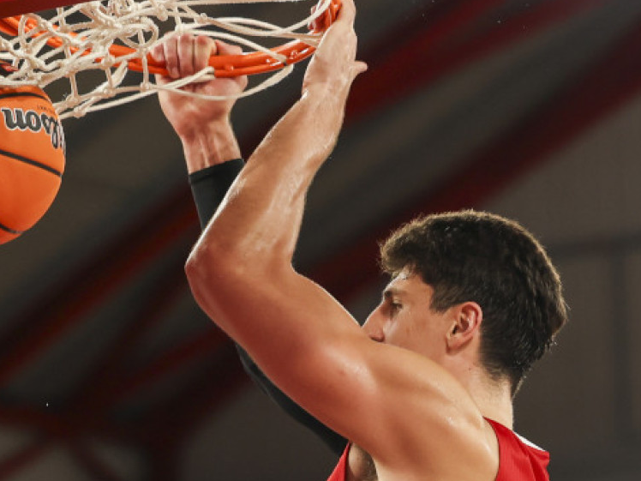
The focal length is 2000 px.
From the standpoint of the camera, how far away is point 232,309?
3.23 metres

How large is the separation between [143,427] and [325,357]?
59.9 feet

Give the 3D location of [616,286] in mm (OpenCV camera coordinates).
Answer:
(2687, 420, 18202)

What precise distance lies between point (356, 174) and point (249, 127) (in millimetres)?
2158

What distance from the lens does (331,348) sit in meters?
3.21

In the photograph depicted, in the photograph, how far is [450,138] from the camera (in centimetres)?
1874

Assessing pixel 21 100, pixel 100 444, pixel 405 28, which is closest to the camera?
pixel 21 100

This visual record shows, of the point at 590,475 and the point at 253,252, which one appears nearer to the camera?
the point at 253,252

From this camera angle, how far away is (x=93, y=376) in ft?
67.4

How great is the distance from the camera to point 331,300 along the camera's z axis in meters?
3.33

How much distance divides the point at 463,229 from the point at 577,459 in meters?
14.2

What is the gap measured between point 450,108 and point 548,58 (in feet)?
3.28

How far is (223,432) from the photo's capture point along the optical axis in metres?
21.0

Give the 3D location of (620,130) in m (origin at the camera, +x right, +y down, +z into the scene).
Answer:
(2.71, -0.99, 18.16)

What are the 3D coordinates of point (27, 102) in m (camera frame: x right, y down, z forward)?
(-0.63, -0.30, 4.29)

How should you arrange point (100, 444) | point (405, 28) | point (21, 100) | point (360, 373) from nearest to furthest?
point (360, 373)
point (21, 100)
point (405, 28)
point (100, 444)

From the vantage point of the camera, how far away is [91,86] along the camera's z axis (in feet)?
16.5

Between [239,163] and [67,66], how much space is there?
40 cm

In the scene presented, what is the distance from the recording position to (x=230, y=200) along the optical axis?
3.30 metres

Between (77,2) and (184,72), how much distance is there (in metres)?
0.64

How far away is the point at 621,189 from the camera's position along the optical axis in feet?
59.7

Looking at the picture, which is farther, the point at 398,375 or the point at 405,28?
the point at 405,28

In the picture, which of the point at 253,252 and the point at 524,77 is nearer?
the point at 253,252
